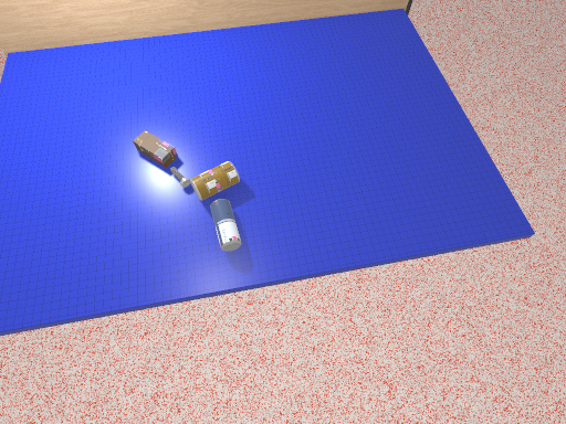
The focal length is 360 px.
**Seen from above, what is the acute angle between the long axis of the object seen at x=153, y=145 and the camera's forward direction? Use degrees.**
about 57 deg

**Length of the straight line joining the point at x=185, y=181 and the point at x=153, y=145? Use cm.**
about 15.6 cm

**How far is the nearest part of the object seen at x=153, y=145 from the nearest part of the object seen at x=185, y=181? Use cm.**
about 2.5 cm

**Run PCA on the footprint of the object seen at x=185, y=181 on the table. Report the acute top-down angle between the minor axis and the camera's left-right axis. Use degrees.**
about 44 deg

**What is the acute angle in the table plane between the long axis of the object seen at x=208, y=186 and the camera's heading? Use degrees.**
about 57 deg

